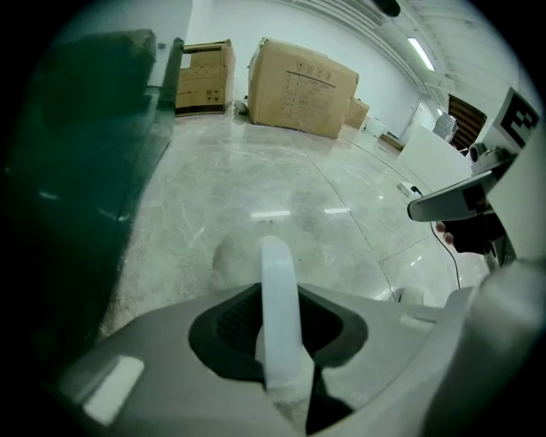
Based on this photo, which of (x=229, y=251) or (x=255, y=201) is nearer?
(x=229, y=251)

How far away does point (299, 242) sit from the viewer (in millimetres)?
198

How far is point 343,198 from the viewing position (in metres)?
0.300

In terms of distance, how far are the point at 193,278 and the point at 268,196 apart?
187 millimetres

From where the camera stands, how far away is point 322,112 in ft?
1.859

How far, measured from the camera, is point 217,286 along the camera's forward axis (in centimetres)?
13.7

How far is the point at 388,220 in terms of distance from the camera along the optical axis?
0.944ft

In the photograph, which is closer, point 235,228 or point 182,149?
point 235,228

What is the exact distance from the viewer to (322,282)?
0.535 feet

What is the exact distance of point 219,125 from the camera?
0.528m

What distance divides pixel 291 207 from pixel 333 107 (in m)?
0.744

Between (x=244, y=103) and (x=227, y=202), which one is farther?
(x=244, y=103)

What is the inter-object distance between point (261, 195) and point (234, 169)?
110mm

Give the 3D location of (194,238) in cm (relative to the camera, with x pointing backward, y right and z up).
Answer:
(-16.9, -11.4, -2.6)

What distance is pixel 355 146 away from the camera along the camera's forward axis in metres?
0.745

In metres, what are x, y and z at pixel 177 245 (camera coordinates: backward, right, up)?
(-0.156, -0.136, -0.035)

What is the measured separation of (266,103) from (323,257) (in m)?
0.726

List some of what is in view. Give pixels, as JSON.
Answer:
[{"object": "dark green bathtub", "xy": [81, 146]}]
